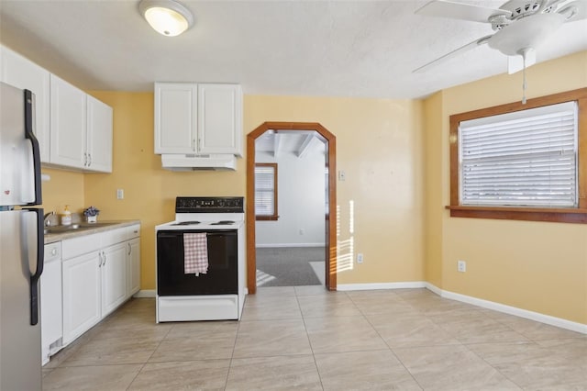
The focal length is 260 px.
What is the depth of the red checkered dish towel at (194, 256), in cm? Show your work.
Opposite edges: (195, 232), (196, 276)
Real size ≈ 38.5 cm
Size in pixels = √((196 − 195)² + (276 − 232)²) = 44 px
Distance from the camera = focal length × real size ÷ size in pixels = 260 × 38.5 ÷ 44 = 227.5 cm
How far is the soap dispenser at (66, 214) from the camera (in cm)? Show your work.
Opposite edges: (66, 205), (66, 225)
Real size ≈ 19.7 cm
Size in pixels = 225 − 205 = 20 px
Distance from the camera = focal length × real size ÷ size in pixels = 260 × 19.7 ÷ 20 = 256.1 cm
